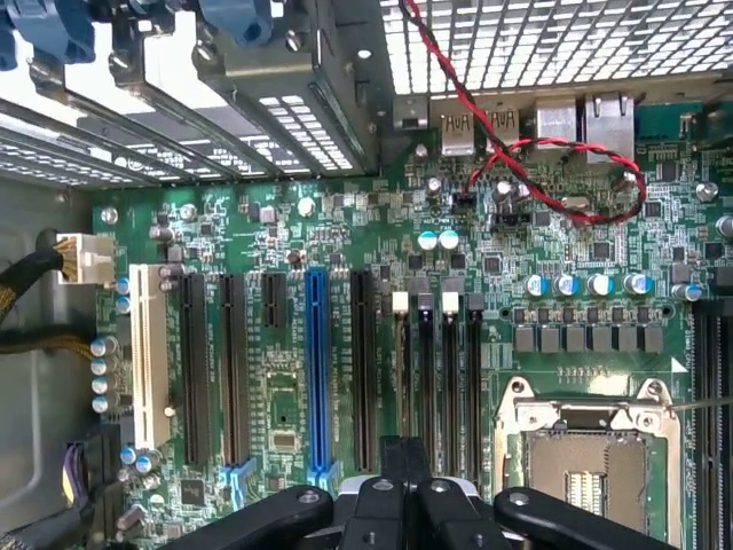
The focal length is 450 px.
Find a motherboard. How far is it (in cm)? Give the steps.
Location: (296, 321)
Opposite edges: (97, 326), (719, 326)
Size in the image = 719 - 97 = 622 px
True size ≈ 28.4 cm
Depth = focal length × true size / size in the image = 450 × 28.4 / 622 = 20.5 cm
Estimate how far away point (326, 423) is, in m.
0.205
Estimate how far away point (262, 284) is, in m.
0.206
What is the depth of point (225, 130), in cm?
14.4
